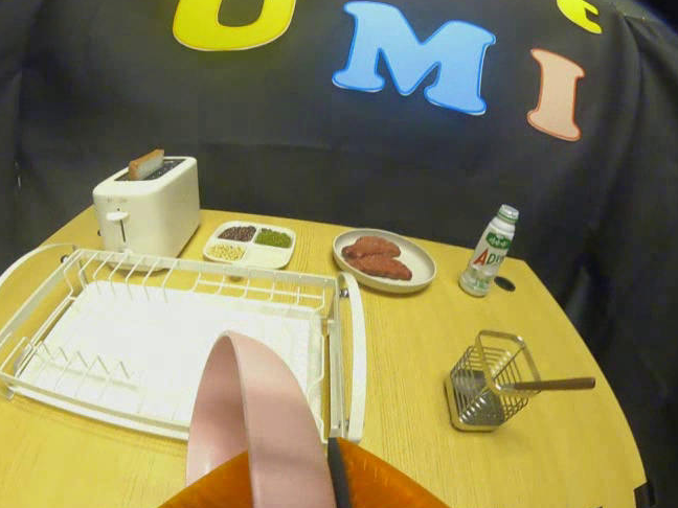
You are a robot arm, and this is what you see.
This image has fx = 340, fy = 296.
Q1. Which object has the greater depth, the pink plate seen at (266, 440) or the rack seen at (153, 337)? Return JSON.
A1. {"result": "rack"}

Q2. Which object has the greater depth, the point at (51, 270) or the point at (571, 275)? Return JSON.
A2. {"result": "point at (571, 275)"}

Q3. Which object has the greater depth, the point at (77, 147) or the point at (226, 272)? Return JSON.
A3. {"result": "point at (77, 147)"}

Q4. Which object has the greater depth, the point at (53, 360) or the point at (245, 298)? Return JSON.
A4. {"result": "point at (245, 298)"}

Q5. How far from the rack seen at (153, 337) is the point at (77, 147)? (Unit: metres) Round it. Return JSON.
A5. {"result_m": 0.69}

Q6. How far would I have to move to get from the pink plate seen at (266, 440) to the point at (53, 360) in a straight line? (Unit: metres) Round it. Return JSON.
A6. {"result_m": 0.39}

